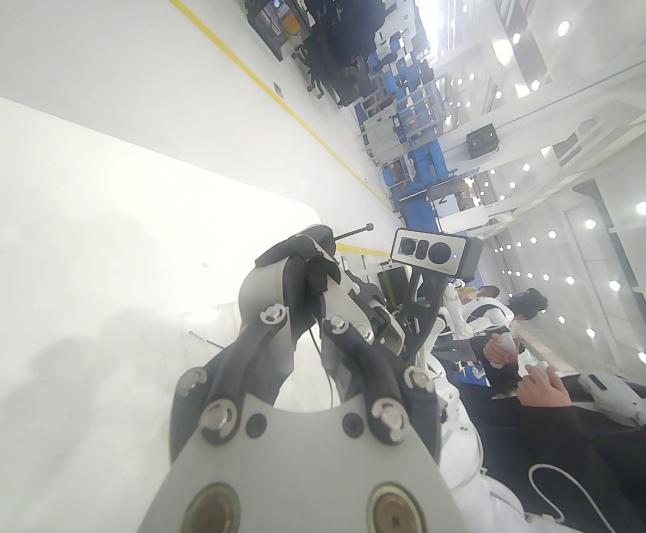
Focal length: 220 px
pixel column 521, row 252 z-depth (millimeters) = 7226
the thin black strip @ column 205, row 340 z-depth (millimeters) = 334
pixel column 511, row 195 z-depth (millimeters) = 6821
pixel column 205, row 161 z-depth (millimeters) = 1288
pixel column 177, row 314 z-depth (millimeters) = 312
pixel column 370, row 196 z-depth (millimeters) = 4261
